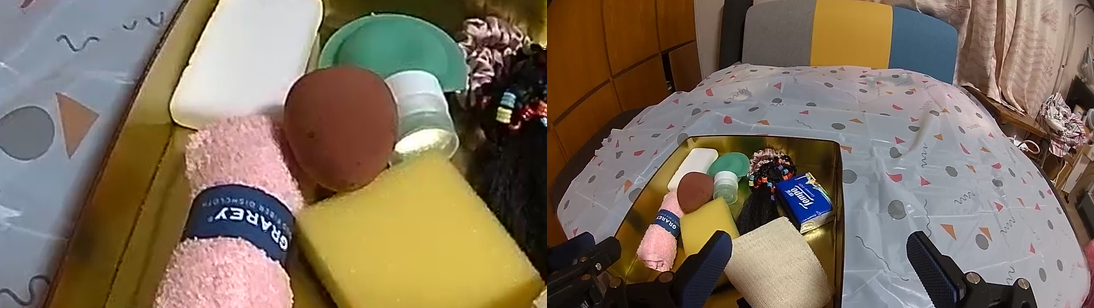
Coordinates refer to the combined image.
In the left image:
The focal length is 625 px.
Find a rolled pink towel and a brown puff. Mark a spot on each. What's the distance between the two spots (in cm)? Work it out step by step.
Rolled pink towel: at (227, 271), depth ≈ 21.7 cm
Brown puff: at (344, 129), depth ≈ 24.8 cm
Offset across the image ≈ 6.9 cm
Depth offset = 24.8 - 21.7 = 3.1 cm
Distance = √(offset across the image² + depth offset²) = √(6.9² + 3.1²) = 7.6 cm
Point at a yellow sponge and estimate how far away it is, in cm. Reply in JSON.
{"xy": [425, 261], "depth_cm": 22.7}
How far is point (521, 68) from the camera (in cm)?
28.8
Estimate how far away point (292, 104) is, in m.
0.255
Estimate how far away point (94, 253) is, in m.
0.230
